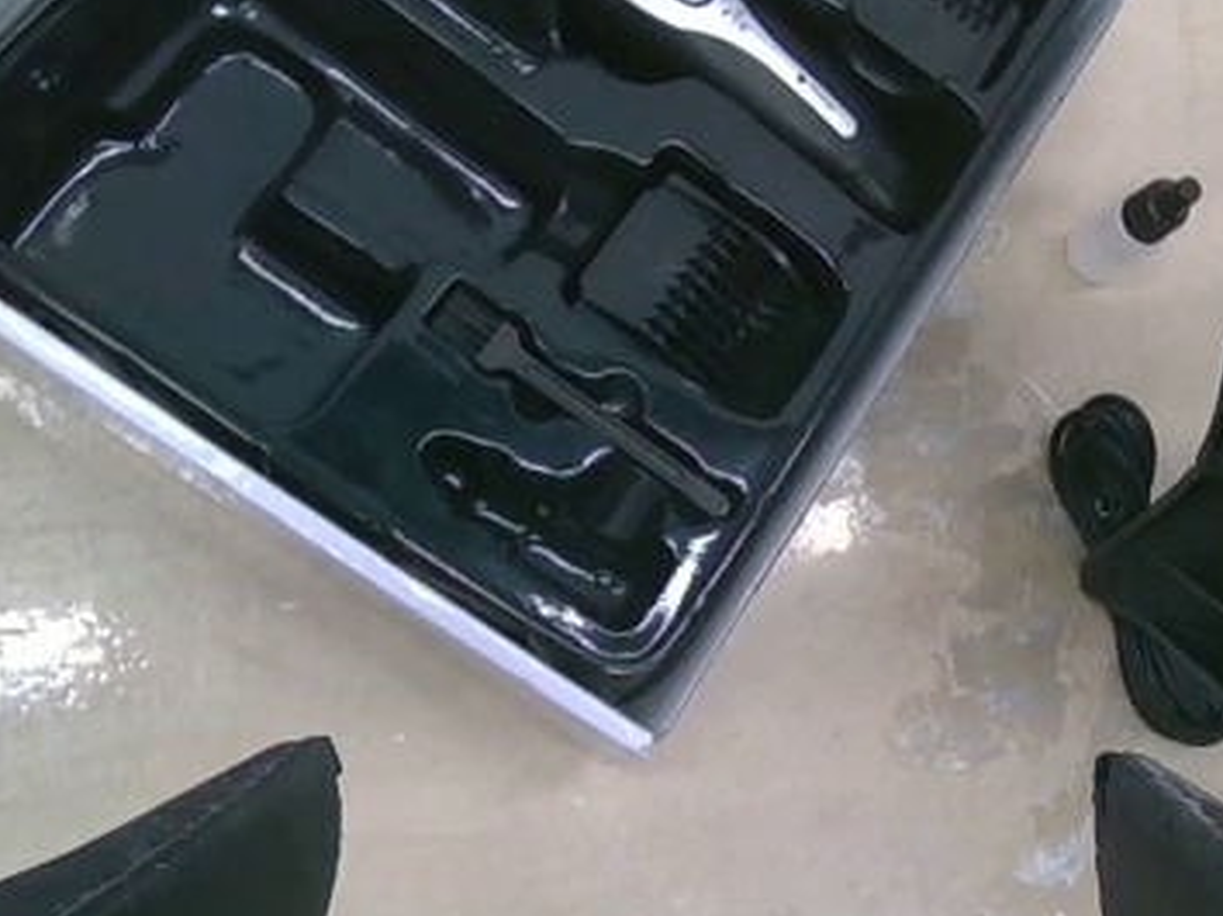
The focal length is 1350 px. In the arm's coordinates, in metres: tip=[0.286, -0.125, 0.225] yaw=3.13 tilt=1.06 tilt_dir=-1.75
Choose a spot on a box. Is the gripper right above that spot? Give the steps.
Box: pixel (492, 167)
Spot straight below the gripper: (496, 796)
Gap right in the image ≈ -0.011 m
Gap up in the image ≈ 0.159 m
Image right, in the arm's axes = (cos(yaw), sin(yaw)) = (cos(3.13), sin(3.13)) = (-1.000, 0.012)
Image up, in the arm's axes = (-sin(yaw), cos(yaw)) = (-0.012, -1.000)
Move = gap right × image right + gap up × image up = -0.011 × (-1.000, 0.012) + 0.159 × (-0.012, -1.000) = (0.009, -0.159) m
New position = tip + move = (0.286, -0.125) + (0.009, -0.159) = (0.295, -0.284) m
Distance to move = √(0.009² + (-0.159)²) = 0.159 m
Lined up (within 0.02 m)? 0.159 ≥ 0.02, so no
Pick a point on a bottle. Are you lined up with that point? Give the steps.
Bottle: pixel (1121, 243)
Spot straight below the gripper: (496, 796)
Gap right in the image ≈ 0.175 m
Gap up in the image ≈ 0.164 m
Image right, in the arm's axes = (cos(yaw), sin(yaw)) = (cos(3.13), sin(3.13)) = (-1.000, 0.012)
Image up, in the arm's axes = (-sin(yaw), cos(yaw)) = (-0.012, -1.000)
Move = gap right × image right + gap up × image up = 0.175 × (-1.000, 0.012) + 0.164 × (-0.012, -1.000) = (-0.177, -0.162) m
New position = tip + move = (0.286, -0.125) + (-0.177, -0.162) = (0.109, -0.287) m
Distance to move = √((-0.177)² + (-0.162)²) = 0.240 m
Lined up (within 0.02 m)? 0.240 ≥ 0.02, so no
